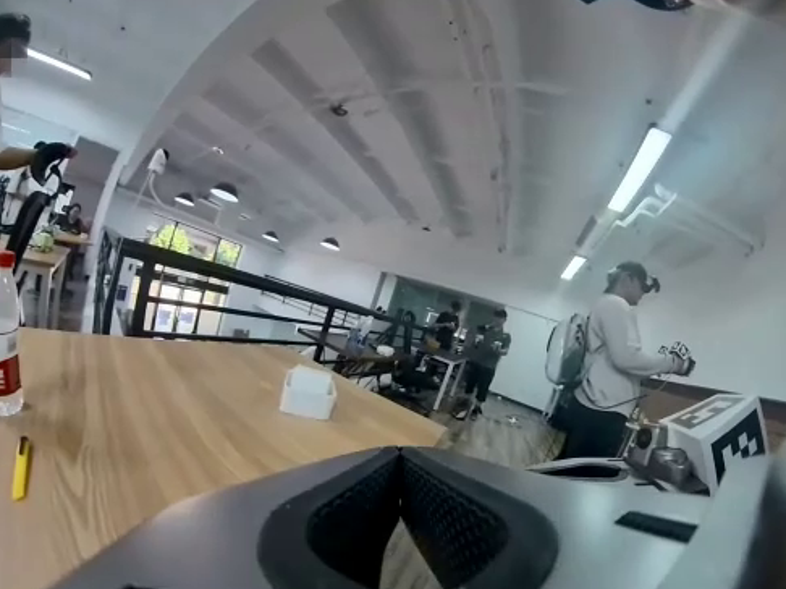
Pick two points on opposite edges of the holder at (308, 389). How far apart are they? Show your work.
True size ≈ 11.7 cm
Opposite edges: (284, 386), (335, 397)
Size in pixels = √((335 - 284)² + (397 - 386)²) = 52 px
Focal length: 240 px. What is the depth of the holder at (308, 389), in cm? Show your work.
Distance = focal length · true size / size in pixels = 240 · 11.7 / 52 = 54.0 cm
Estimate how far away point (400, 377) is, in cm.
277.6
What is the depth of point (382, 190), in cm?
448.5
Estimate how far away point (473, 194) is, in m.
3.89
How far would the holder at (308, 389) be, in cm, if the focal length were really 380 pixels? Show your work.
Distance = focal length · true size / size in pixels = 380 · 11.7 / 52 = 85.5 cm
